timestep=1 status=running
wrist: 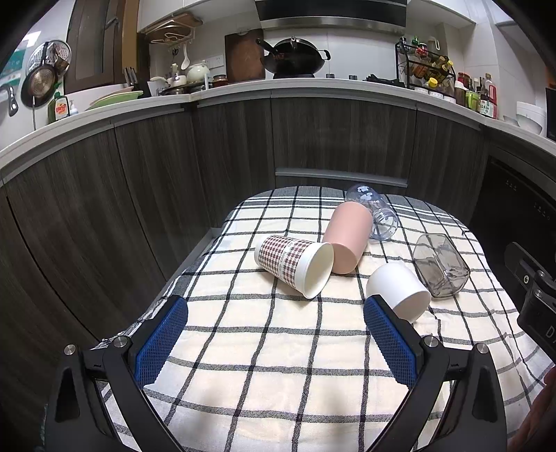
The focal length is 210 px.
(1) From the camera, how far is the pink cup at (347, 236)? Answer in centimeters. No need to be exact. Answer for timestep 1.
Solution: ~28 centimeters
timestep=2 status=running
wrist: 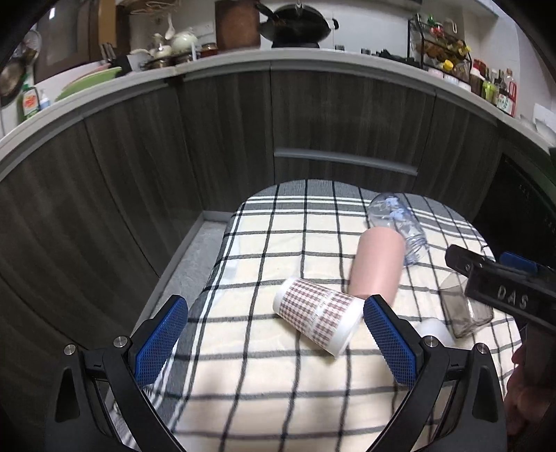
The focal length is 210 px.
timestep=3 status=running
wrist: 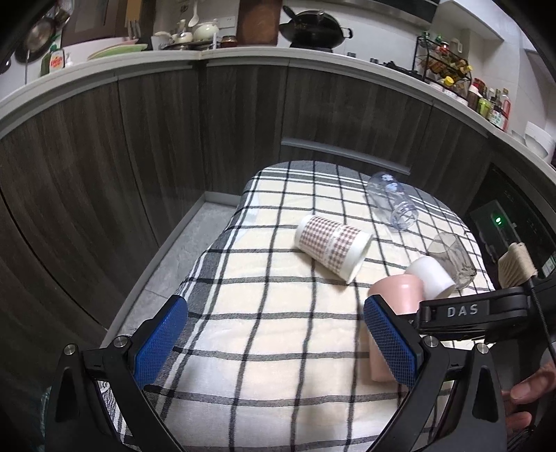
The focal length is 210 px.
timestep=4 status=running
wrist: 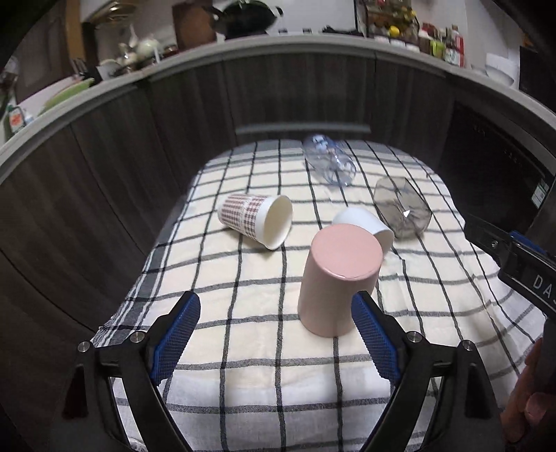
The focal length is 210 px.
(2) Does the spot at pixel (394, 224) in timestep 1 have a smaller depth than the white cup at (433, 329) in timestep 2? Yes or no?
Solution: no
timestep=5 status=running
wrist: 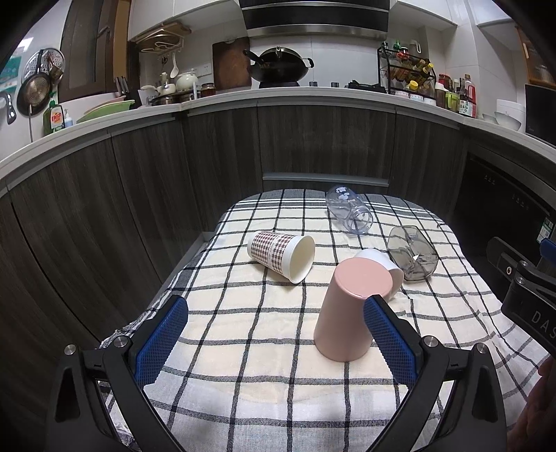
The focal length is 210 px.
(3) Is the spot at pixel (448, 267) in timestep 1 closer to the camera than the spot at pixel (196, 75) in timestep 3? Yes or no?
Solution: yes
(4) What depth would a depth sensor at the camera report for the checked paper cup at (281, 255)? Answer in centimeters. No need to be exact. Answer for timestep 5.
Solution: ~30 centimeters
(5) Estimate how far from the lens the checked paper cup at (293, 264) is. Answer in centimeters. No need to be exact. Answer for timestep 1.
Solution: ~25 centimeters
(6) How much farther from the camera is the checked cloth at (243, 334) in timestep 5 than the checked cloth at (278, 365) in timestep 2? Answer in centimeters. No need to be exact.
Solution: 4 centimeters
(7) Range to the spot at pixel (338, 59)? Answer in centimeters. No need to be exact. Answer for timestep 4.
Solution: ~57 centimeters
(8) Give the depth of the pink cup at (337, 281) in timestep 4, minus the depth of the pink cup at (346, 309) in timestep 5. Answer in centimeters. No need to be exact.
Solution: -3 centimeters
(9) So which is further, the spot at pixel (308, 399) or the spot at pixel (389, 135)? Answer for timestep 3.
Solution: the spot at pixel (389, 135)
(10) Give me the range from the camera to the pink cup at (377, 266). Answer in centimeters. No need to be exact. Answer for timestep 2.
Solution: ~24 centimeters
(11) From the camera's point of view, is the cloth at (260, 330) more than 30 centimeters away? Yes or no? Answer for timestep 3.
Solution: no
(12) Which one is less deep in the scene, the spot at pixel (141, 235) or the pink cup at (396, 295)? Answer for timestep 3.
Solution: the pink cup at (396, 295)
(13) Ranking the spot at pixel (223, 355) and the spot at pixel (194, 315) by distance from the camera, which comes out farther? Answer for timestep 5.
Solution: the spot at pixel (194, 315)
